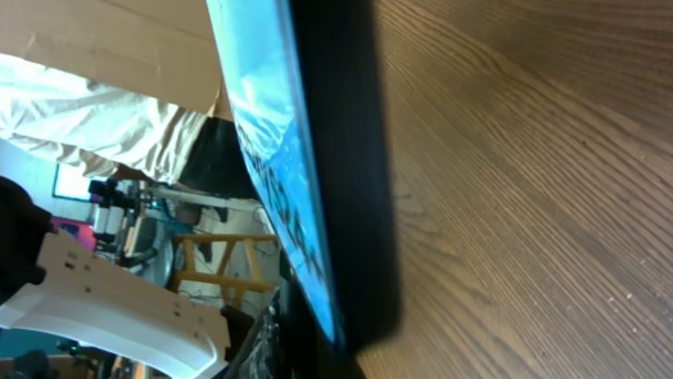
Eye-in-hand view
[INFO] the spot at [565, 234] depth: 30.6 centimeters.
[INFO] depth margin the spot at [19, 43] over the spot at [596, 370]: 35.7 centimeters.
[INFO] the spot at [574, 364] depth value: 28.6 centimeters.
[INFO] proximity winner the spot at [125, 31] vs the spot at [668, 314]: The spot at [668, 314].
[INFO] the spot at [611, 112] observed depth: 29.4 centimeters.
